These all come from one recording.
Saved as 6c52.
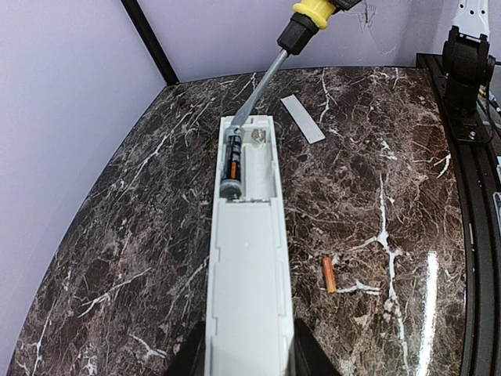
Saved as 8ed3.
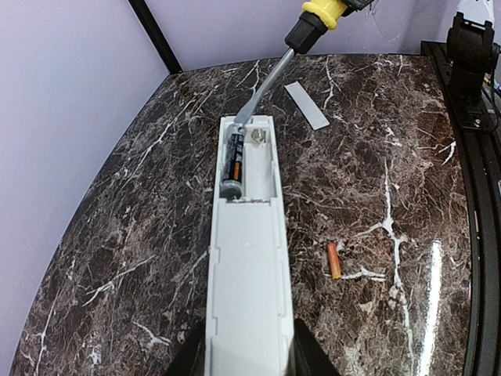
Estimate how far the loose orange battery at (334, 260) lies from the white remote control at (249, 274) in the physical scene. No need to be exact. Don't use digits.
two hundred twenty-four millimetres
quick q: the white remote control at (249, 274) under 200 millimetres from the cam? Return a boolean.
true
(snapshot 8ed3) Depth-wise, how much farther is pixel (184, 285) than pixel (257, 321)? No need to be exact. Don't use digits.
two hundred fifty-seven millimetres
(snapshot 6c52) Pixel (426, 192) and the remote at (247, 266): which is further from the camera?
pixel (426, 192)
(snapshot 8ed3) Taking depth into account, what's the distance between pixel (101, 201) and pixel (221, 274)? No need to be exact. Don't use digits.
five hundred one millimetres
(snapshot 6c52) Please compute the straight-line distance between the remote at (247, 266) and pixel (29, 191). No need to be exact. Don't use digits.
five hundred seventy-one millimetres
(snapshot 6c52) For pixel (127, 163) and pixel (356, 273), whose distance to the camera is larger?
pixel (127, 163)
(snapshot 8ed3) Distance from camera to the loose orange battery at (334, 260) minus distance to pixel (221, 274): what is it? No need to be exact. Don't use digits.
one hundred ninety-four millimetres
